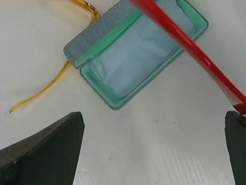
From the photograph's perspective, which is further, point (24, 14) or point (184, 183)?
point (24, 14)

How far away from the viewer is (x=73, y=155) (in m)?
0.135

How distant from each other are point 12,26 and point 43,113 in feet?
0.382

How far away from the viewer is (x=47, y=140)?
0.349 feet

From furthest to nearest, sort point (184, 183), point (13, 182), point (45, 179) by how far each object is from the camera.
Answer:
1. point (184, 183)
2. point (45, 179)
3. point (13, 182)

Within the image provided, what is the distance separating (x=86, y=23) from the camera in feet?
1.124

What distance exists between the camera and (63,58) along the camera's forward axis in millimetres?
335

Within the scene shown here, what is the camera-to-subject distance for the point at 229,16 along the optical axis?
1.116 ft

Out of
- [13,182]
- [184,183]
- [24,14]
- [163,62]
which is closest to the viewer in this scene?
[13,182]

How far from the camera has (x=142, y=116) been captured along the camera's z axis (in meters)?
0.320

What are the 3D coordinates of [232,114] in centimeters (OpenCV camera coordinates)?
(5.6, 1.1, 13.2)

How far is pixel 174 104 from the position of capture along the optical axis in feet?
1.055

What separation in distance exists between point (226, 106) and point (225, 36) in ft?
0.301

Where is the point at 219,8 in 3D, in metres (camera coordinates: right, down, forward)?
(0.130, -0.112, 0.342)

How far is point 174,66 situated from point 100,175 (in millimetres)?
156

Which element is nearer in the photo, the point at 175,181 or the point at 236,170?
the point at 236,170

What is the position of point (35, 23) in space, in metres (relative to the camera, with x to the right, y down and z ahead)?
(-0.108, -0.086, 0.344)

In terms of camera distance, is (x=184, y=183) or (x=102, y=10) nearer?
(x=184, y=183)

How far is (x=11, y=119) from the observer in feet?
1.062

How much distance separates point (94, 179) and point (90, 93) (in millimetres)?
97

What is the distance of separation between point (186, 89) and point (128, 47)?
88 mm

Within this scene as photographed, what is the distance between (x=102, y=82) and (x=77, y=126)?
0.183 m

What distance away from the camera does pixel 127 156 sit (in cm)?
31.2
